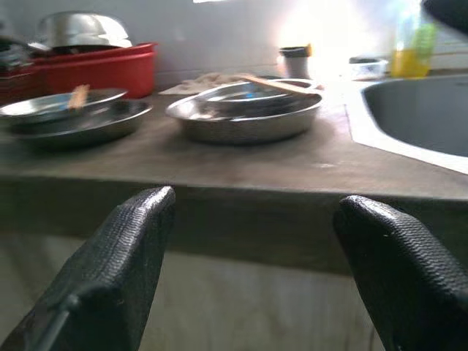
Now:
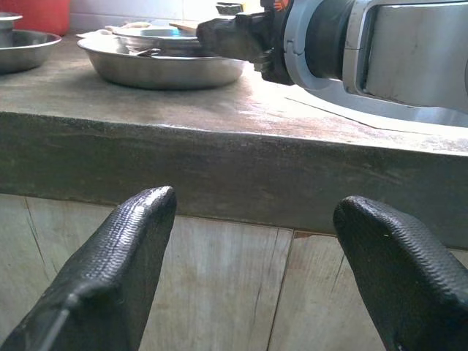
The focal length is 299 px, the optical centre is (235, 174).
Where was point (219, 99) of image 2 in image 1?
[295, 151]
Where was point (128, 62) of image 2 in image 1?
[210, 125]
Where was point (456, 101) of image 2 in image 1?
out of view
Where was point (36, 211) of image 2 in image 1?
hidden
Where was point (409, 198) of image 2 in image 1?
out of view
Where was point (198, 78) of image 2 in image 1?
[274, 132]
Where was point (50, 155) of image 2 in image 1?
hidden
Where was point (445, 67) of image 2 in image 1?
out of view
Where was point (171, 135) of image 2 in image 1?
[255, 195]
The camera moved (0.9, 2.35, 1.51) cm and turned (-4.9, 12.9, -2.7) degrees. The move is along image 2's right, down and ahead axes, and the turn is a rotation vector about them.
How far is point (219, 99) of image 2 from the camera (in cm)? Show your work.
In image 1: (295, 151)
Lens distortion: small
With the camera's turn undone = (295, 151) rotated by (4.9, -12.9, 2.7) degrees = (229, 127)
Shift in y = 127 − 99 = 28 px
Pixels from centre = 127 − 174 = -47 px
Depth = (focal length × move down − pixels from centre × move ahead) ÷ shift = (299 × 2.35 − (-47) × 1.51) ÷ 28 = (702.65 − (-70.97)) ÷ 28 = 773.62 ÷ 28 = 27.6 cm
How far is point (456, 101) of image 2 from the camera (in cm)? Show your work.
In image 1: out of view, so can't triangulate
Estimated depth ≈ 12.9 cm
